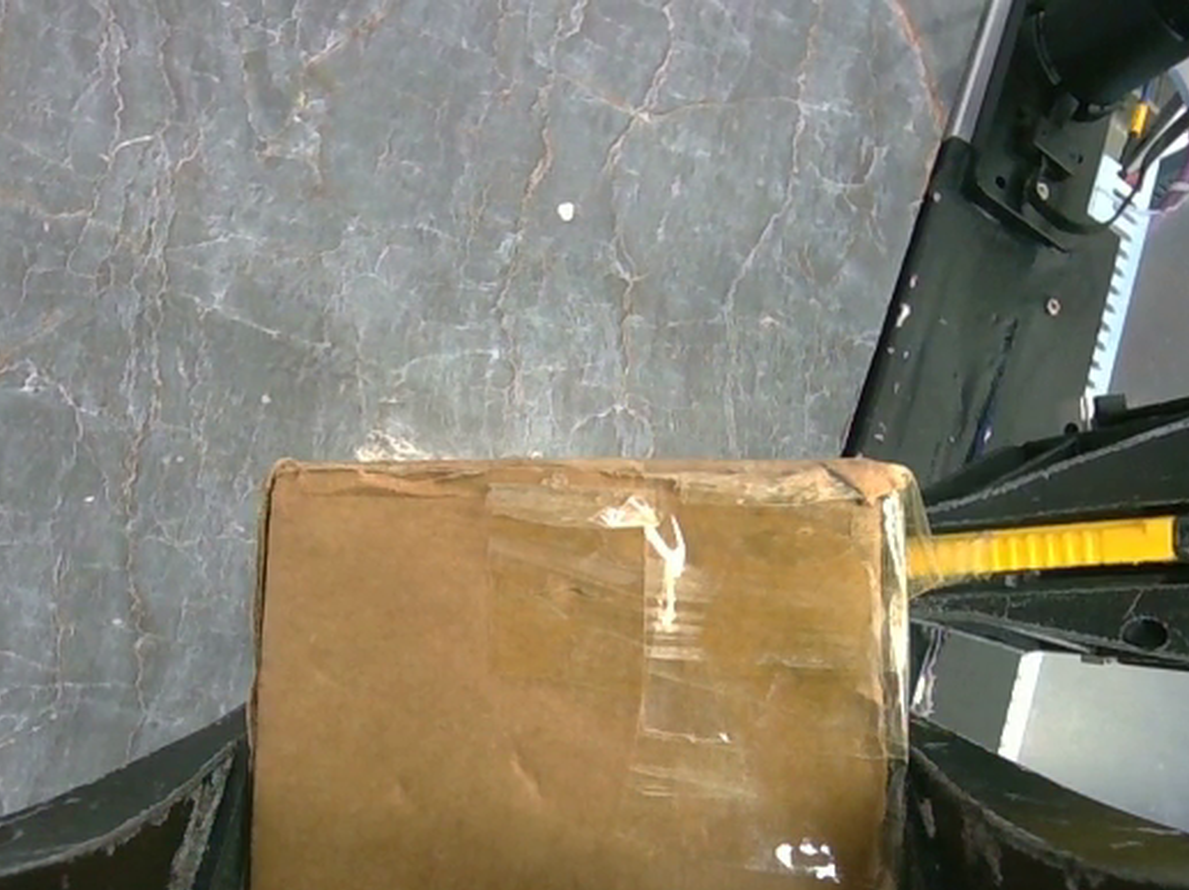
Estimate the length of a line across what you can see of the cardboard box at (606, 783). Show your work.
Real span ≈ 7.9 cm
Opposite edges: (254, 783), (900, 783)
Span in the image = 900 - 254 = 646 px
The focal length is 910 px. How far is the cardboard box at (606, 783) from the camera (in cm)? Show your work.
Distance from the camera = focal length * real span / span in the image = 910 * 7.9 / 646 = 11.1 cm
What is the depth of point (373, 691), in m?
0.11
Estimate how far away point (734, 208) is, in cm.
37.7
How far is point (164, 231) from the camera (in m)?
0.29
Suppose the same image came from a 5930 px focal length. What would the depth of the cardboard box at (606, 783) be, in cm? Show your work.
Distance from the camera = focal length * real span / span in the image = 5930 * 7.9 / 646 = 72.5 cm
